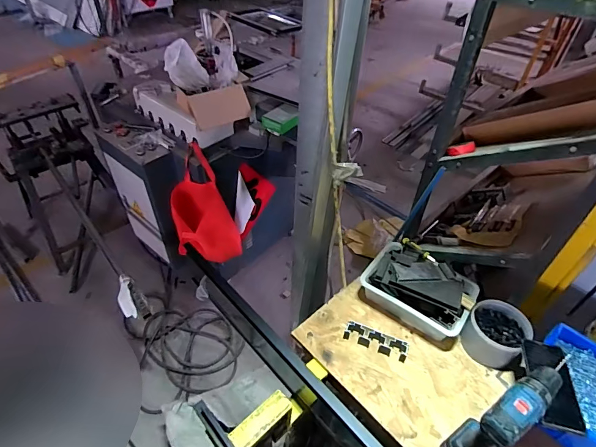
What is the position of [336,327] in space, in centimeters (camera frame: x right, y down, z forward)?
(8.8, 23.8, 83.3)

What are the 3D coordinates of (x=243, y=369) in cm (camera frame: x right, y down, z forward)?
(-25.8, 68.7, 170.5)

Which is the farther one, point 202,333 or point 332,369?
point 202,333

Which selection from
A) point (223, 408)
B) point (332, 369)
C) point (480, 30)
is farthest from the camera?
point (223, 408)

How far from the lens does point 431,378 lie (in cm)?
75.0

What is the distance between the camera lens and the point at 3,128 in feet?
5.990

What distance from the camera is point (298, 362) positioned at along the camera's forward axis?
75.6cm

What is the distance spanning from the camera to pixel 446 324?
2.607 feet

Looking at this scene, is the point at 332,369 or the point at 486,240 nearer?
the point at 332,369

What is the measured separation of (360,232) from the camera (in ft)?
7.784

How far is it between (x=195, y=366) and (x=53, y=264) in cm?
120.4

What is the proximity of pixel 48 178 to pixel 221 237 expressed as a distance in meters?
1.289

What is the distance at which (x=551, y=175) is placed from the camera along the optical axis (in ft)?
3.513

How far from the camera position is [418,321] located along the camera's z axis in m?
0.813

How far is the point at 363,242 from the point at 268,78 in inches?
48.29

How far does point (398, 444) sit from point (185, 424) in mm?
933

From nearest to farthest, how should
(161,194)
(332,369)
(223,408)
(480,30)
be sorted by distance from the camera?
(480,30) → (332,369) → (223,408) → (161,194)

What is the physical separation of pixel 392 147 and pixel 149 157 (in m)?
1.979

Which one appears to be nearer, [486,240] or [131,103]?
[486,240]

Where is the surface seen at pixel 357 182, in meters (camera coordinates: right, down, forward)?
(0.457, -0.315, 2.804)

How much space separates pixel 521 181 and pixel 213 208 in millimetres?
1064

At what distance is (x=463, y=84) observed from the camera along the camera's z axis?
65.6 cm

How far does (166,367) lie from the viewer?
1720mm
